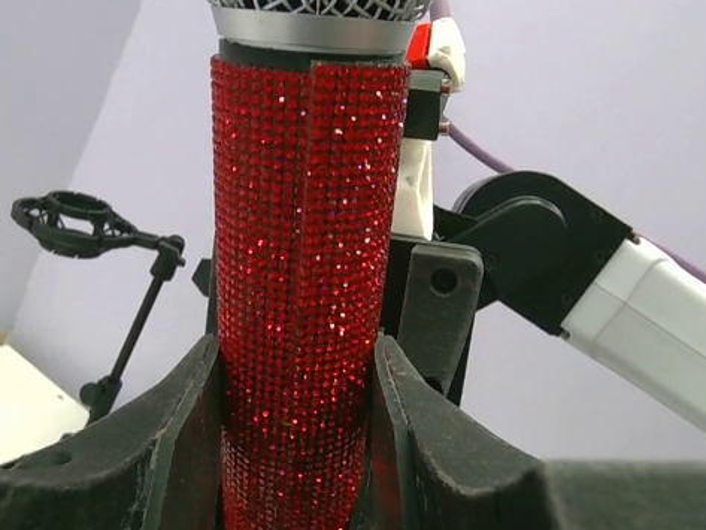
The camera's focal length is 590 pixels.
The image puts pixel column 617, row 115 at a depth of 59 centimeters.
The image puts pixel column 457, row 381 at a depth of 18 centimeters.
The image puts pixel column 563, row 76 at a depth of 60 centimeters.
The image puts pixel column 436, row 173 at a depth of 63 centimeters.
